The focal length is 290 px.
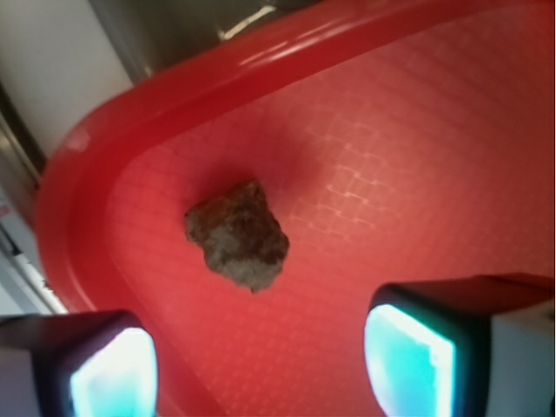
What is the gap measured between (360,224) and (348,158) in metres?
0.030

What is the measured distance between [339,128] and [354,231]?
0.046m

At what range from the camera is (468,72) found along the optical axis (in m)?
0.105

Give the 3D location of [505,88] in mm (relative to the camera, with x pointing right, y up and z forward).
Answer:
(100, 52, 108)

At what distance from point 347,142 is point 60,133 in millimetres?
109

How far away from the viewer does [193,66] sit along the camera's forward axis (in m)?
0.082

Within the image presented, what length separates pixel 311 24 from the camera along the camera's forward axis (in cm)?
8.1

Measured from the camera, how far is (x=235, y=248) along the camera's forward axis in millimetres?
86

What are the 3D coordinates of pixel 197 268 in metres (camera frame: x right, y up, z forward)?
(-0.029, -0.025, 0.125)

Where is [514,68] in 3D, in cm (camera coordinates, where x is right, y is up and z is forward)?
(10.3, 6.0, 10.5)

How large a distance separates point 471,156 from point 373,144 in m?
0.047

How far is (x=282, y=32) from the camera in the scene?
0.268ft

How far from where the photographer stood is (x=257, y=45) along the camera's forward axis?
3.22 inches

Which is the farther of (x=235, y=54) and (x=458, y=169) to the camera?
(x=458, y=169)

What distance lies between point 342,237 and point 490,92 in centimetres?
8.5

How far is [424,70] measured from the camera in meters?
0.104

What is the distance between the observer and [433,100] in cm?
10.8

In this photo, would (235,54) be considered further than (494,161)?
No

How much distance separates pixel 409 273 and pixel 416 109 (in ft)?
0.251

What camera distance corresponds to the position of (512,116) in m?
0.113
